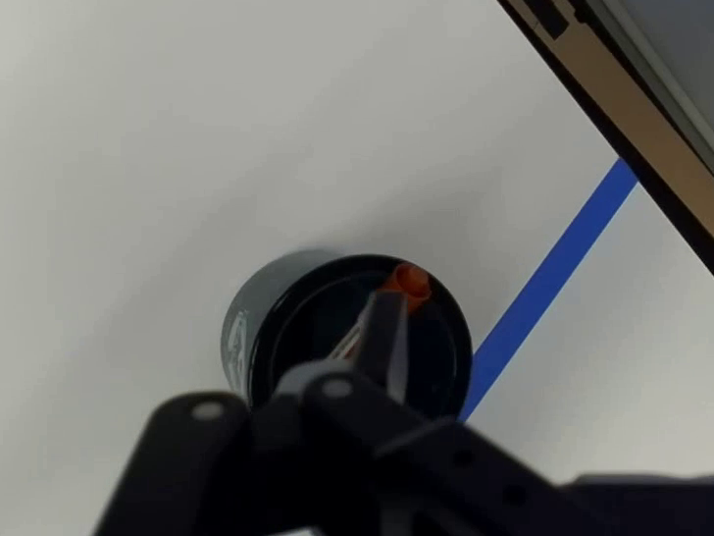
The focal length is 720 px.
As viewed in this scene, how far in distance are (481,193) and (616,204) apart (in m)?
0.11

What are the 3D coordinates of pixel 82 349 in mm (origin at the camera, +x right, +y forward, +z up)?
(-129, 370, -39)

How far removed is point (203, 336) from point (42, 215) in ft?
0.31

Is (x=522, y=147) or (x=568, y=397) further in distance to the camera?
(x=568, y=397)

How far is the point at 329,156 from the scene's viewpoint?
0.40m

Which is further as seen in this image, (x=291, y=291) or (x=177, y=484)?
(x=291, y=291)

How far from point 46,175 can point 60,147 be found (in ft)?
0.05

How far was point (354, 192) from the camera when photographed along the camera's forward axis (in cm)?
41.0

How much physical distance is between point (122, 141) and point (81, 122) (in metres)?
0.02

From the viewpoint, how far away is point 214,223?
0.39 metres

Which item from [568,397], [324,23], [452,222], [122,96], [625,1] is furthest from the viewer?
[625,1]

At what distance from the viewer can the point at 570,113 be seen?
1.498 ft

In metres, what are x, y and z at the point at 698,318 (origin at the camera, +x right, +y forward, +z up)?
(0.257, 0.514, -0.039)

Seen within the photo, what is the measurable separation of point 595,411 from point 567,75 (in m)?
0.98

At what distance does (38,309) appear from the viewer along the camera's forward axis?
1.188ft

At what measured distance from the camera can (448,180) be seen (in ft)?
1.41

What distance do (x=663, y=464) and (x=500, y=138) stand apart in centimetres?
27.3

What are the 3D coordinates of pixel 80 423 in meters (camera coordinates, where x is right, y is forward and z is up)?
(-0.131, 0.373, -0.074)

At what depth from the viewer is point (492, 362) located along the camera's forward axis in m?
0.45

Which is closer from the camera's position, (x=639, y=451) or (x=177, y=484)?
(x=177, y=484)

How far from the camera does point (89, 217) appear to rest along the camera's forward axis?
0.36m

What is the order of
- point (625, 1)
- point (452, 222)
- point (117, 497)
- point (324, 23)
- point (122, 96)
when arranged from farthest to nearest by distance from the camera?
point (625, 1) → point (452, 222) → point (324, 23) → point (122, 96) → point (117, 497)

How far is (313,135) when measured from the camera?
0.40 meters
